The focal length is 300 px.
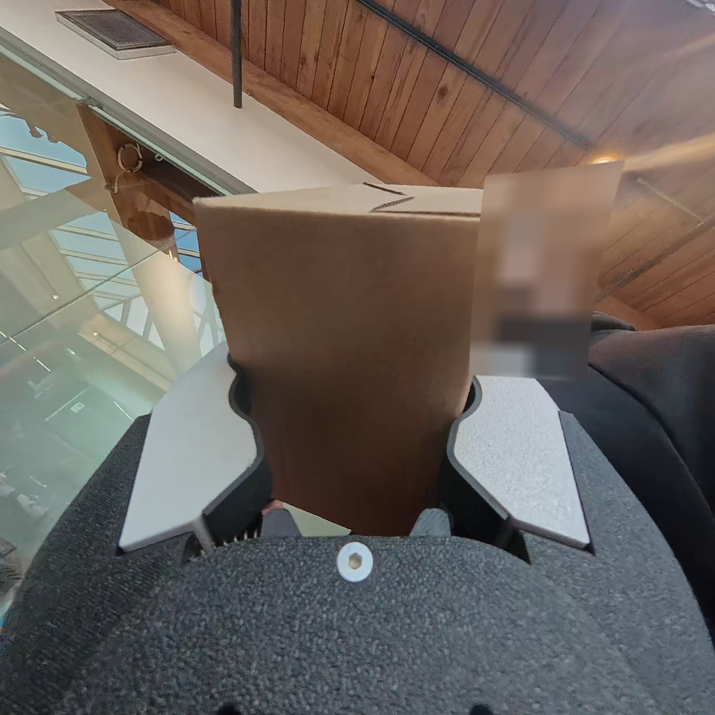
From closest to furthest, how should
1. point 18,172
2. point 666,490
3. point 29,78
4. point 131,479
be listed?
point 131,479
point 666,490
point 18,172
point 29,78

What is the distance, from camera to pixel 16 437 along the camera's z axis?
0.841m

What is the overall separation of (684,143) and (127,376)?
264.9 cm

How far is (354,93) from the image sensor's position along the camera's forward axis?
76.07 inches

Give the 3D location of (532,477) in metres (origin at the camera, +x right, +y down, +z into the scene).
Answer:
(0.039, 0.027, 0.067)

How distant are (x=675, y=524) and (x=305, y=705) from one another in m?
0.245

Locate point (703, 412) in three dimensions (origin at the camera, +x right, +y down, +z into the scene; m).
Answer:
(0.235, 0.037, 0.204)

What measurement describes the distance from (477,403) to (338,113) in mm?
2586

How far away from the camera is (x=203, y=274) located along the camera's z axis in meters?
4.257

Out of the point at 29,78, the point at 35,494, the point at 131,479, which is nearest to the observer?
the point at 131,479

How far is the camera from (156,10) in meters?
2.004

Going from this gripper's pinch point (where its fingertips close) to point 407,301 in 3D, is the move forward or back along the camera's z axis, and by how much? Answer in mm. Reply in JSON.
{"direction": "back", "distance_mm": 70}

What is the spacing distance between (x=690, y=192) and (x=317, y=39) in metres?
2.266

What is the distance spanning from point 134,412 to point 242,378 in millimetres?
1107

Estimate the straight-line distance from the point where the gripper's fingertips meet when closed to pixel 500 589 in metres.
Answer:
0.110

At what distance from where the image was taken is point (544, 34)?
1.427m

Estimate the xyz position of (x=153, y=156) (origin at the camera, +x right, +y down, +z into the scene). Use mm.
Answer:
(-2014, -1988, 2968)

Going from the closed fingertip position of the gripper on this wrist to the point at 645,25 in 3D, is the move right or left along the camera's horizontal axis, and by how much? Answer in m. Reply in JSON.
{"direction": "right", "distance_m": 1.238}

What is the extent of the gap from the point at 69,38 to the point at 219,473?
2853mm

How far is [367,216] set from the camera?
2.65 inches

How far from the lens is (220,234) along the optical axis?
0.259 ft

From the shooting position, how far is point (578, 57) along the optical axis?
1.428m

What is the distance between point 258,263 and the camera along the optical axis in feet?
0.262

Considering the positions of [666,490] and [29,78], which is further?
[29,78]

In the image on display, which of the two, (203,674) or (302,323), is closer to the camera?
(203,674)

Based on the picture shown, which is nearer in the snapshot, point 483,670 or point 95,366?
point 483,670

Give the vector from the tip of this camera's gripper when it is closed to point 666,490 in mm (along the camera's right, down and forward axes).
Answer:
(193, 92, 43)
